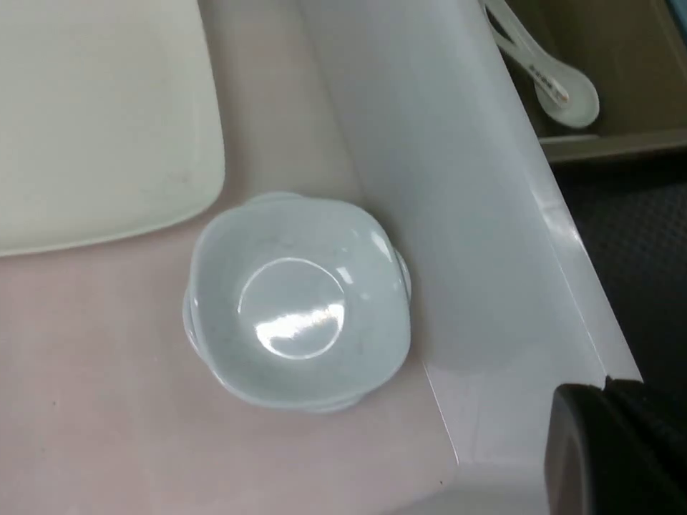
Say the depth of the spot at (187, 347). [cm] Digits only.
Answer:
37.8
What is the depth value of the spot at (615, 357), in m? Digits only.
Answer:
0.285
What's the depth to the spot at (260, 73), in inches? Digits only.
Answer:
18.0
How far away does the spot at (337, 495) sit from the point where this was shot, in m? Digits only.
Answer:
0.374
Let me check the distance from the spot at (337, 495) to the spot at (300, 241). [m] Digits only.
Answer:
0.154
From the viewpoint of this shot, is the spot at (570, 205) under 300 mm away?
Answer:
No
